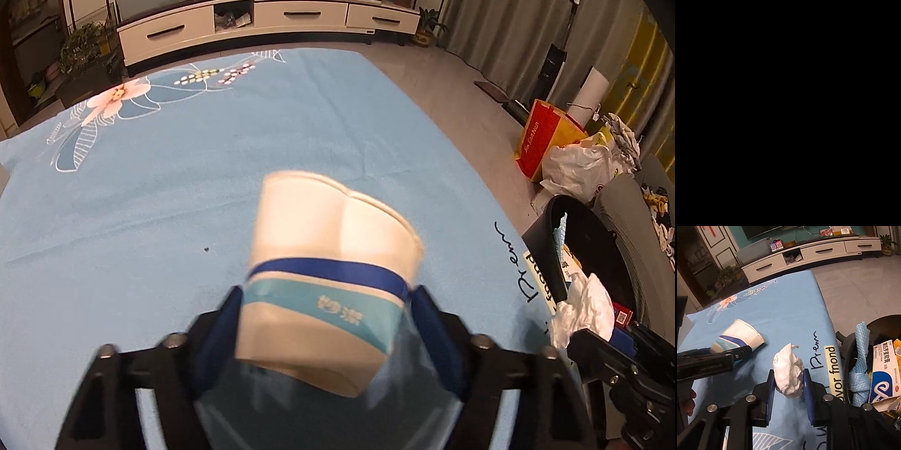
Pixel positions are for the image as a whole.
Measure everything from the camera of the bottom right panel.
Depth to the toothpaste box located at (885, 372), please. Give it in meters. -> 0.135 m.
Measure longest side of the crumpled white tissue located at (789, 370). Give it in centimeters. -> 4.7 cm.
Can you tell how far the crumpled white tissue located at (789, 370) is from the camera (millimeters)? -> 102 mm.
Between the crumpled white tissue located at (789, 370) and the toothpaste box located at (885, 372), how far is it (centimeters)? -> 13.2 cm.
